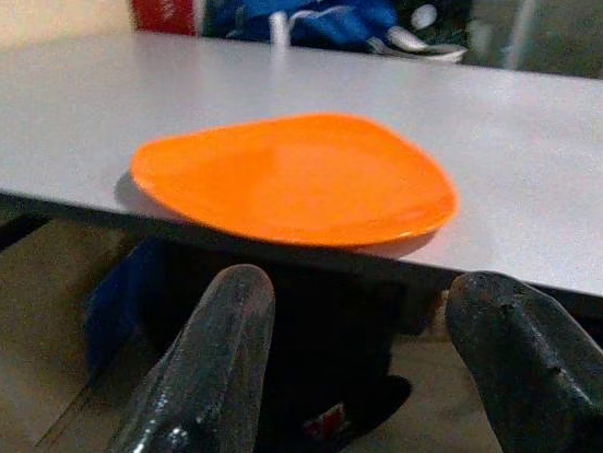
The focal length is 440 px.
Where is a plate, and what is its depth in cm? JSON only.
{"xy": [321, 197], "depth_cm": 32.1}
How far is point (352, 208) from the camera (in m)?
0.305
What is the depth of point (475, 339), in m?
0.088
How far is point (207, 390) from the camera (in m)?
0.060
